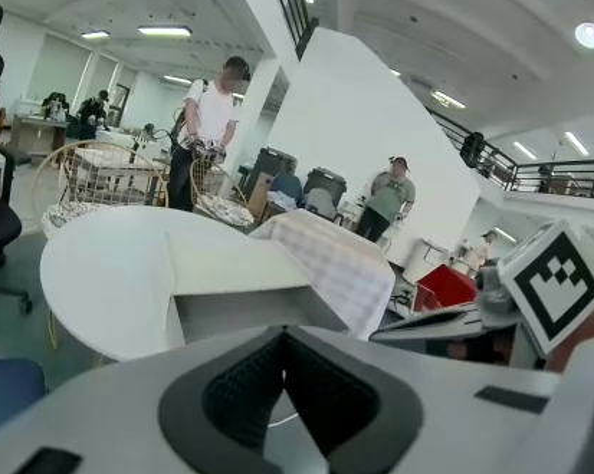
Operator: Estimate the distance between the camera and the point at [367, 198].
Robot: 3.57 metres.
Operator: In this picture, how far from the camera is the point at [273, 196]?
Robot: 2.54 metres.
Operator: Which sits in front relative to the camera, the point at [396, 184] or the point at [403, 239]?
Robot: The point at [396, 184].
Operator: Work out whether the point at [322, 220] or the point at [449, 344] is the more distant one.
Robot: The point at [322, 220].
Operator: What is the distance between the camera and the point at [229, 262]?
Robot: 0.33 metres.
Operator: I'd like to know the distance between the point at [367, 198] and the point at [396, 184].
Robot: 0.56 metres.
